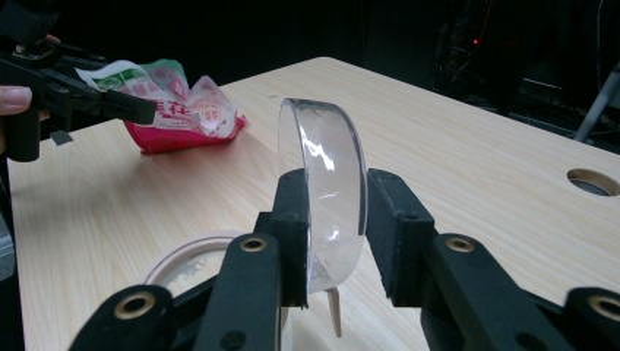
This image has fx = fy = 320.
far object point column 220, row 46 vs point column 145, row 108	point column 220, row 46
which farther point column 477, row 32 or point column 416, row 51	point column 477, row 32
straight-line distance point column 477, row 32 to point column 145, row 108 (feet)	6.6
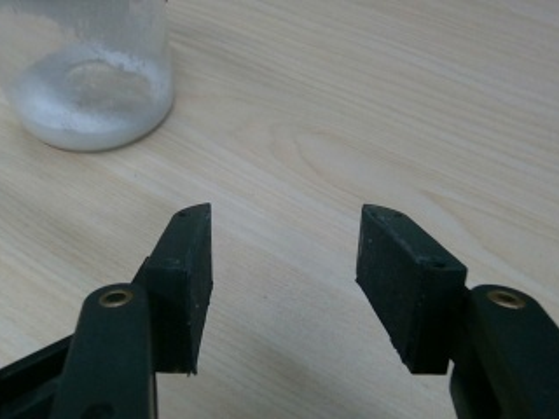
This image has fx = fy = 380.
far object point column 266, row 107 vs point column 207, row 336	point column 266, row 107
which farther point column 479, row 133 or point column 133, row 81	point column 479, row 133
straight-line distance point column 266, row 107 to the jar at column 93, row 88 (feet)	0.3
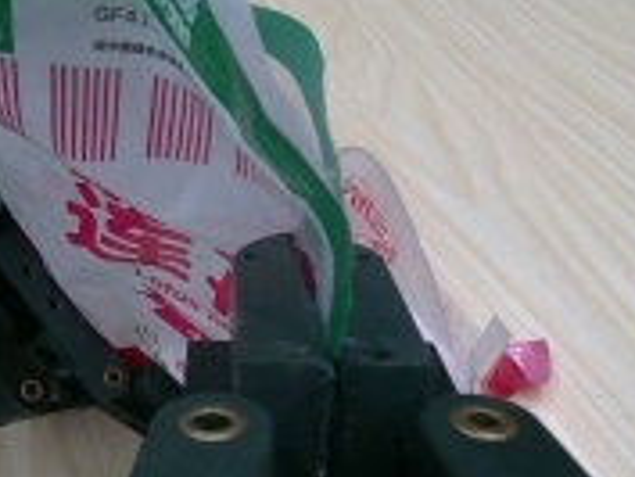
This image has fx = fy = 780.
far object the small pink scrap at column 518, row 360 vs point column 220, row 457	small pink scrap at column 518, row 360
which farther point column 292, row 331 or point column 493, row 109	point column 493, row 109
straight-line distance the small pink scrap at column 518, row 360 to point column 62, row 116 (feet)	0.6
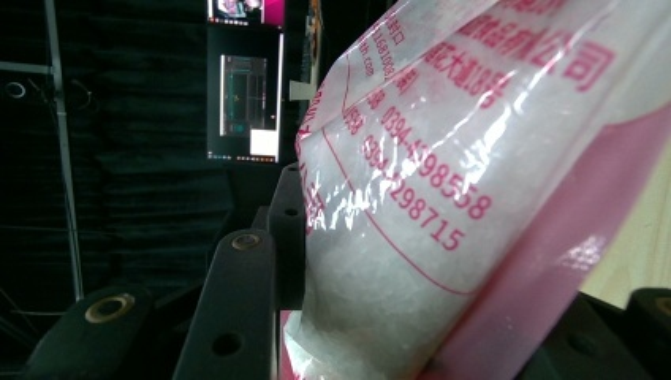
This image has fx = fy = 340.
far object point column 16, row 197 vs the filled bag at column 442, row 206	point column 16, row 197
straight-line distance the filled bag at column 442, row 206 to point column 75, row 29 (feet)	8.9
